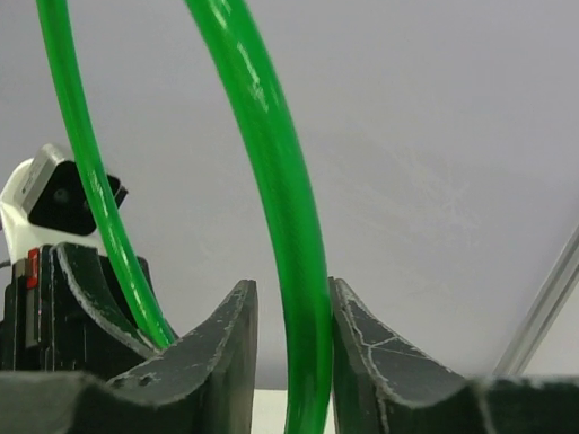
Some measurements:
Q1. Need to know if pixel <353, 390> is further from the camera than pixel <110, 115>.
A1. no

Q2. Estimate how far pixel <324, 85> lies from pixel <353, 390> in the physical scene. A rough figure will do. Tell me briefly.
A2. 52 cm

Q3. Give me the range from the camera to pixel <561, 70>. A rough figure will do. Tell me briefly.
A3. Roughly 62 cm.

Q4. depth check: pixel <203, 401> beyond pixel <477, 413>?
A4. yes

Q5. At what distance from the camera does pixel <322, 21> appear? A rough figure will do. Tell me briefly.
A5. It's 54 cm away.

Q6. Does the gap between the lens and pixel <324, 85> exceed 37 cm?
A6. yes

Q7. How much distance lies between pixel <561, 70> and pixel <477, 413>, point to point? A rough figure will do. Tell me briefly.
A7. Just about 70 cm.

